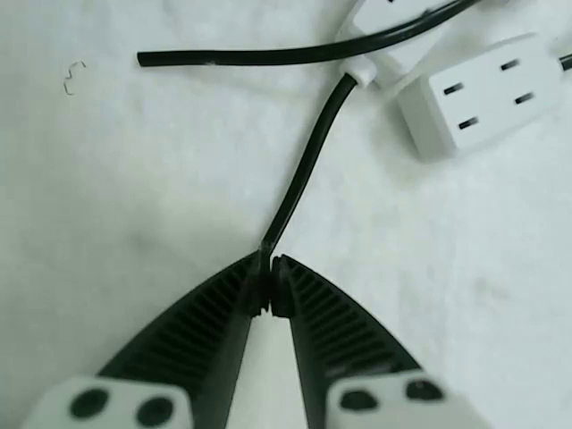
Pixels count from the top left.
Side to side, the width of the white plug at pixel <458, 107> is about 2.6 centimetres.
